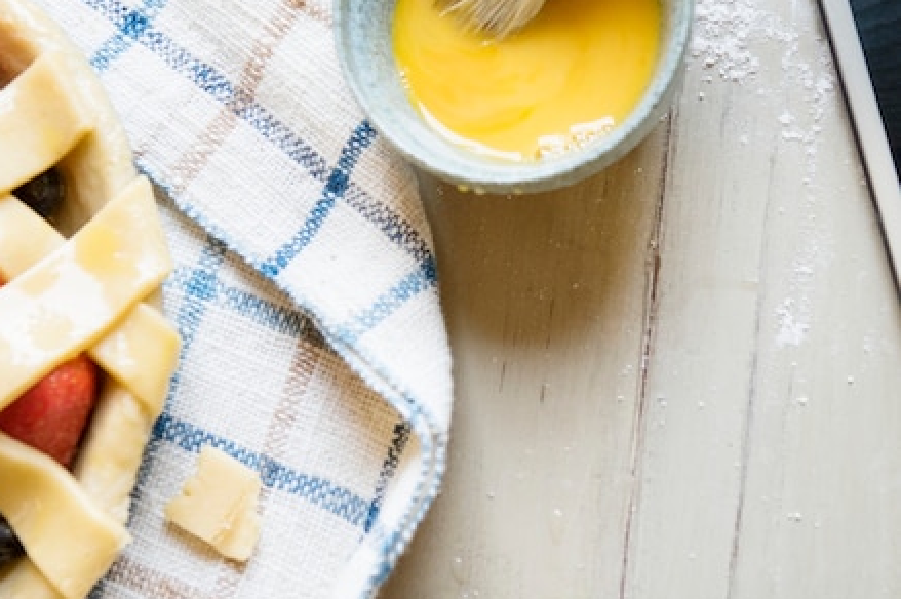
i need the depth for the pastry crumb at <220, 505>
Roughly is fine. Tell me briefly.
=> Roughly 627 mm.
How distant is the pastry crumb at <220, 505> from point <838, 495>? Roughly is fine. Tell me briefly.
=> Close to 159 mm.
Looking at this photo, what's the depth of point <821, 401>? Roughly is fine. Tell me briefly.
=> The depth is 636 mm.
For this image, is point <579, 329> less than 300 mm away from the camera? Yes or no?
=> no
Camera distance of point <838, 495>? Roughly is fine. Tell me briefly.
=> It's about 632 mm away.
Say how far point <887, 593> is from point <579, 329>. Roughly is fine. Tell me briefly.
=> Around 103 mm.
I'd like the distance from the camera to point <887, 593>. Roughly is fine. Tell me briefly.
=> Its depth is about 628 mm.
